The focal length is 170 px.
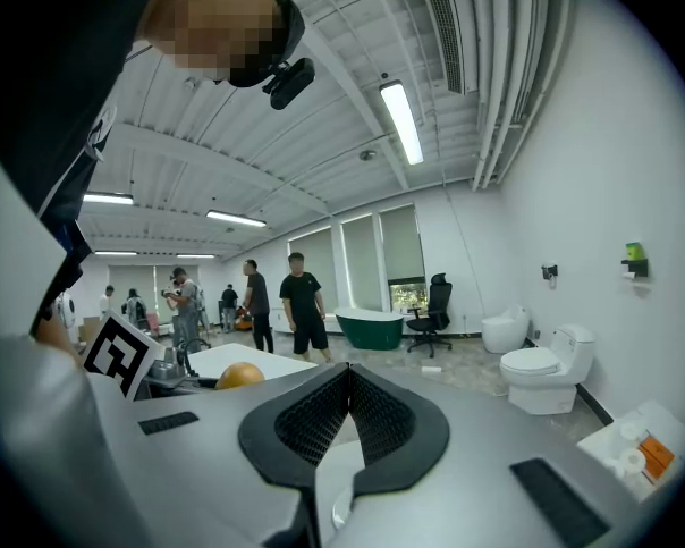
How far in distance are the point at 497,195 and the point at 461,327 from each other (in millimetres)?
2336

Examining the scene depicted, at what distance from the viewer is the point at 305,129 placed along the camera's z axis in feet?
5.237

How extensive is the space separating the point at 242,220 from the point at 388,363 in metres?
3.386

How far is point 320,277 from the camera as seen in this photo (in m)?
4.116

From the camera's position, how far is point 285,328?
155.32 inches

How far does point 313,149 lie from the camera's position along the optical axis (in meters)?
1.921

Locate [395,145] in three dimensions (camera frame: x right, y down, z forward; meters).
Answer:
(0.684, -1.714, 1.937)

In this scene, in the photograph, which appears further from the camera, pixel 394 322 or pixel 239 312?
pixel 239 312

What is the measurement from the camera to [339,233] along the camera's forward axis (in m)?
3.798

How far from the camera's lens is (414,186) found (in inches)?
105.90

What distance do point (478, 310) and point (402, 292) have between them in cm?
140.3

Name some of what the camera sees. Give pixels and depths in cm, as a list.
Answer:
- orange (239, 376): 14.5 cm

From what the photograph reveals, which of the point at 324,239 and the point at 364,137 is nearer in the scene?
the point at 364,137

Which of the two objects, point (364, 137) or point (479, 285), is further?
point (479, 285)

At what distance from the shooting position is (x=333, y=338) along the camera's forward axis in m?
3.504

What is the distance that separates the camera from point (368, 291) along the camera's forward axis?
3.508 meters

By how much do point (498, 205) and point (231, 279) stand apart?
733.8 centimetres

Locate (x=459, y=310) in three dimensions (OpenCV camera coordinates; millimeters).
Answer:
(1973, 599, 2498)
